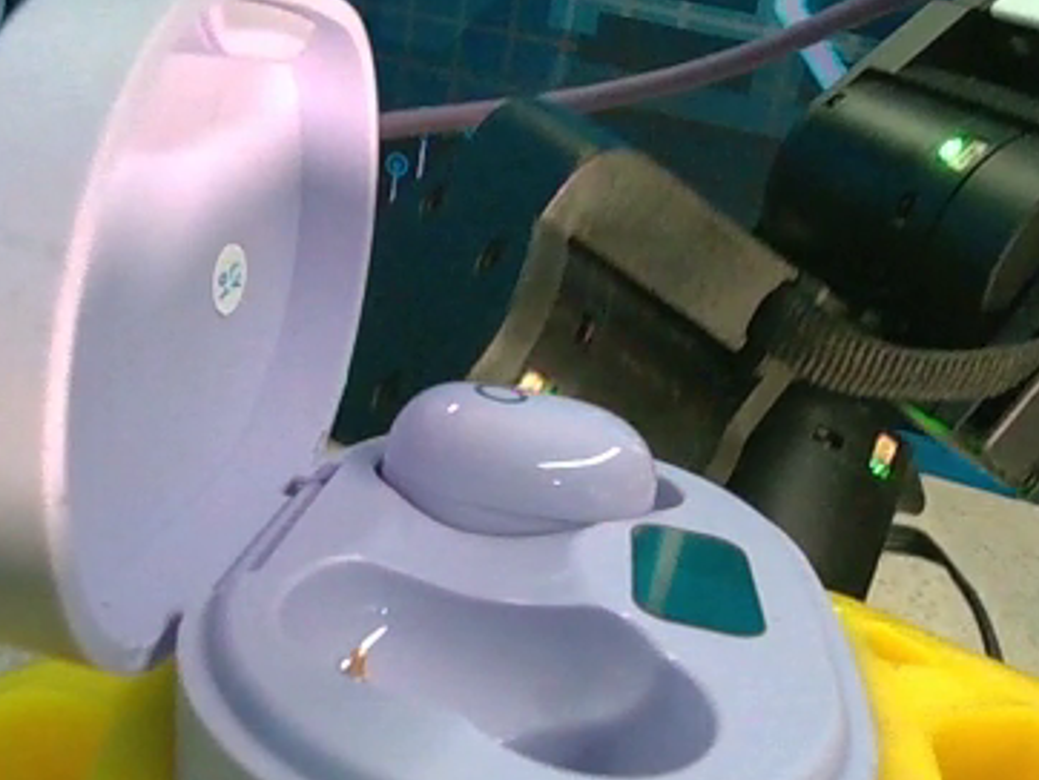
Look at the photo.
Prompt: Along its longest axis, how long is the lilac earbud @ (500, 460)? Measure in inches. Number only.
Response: 0.8

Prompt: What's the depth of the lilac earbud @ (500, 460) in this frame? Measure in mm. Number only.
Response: 78

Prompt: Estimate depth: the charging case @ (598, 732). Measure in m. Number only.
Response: 0.063

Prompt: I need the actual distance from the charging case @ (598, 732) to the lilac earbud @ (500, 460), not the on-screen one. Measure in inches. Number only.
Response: 0.8

